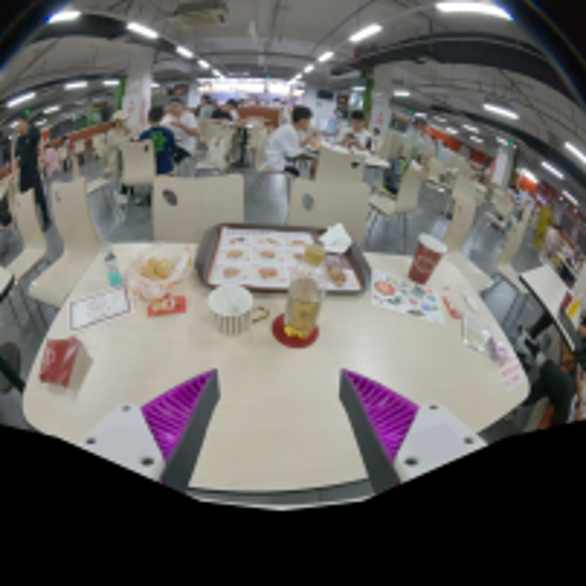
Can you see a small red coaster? yes
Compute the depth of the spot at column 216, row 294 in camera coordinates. 44.7 cm
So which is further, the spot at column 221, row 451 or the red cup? the red cup
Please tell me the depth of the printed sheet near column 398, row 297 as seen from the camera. 60.9 cm
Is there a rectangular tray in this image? yes
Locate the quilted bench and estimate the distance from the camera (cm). no quilted bench in view
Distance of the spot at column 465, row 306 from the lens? 62.4 cm
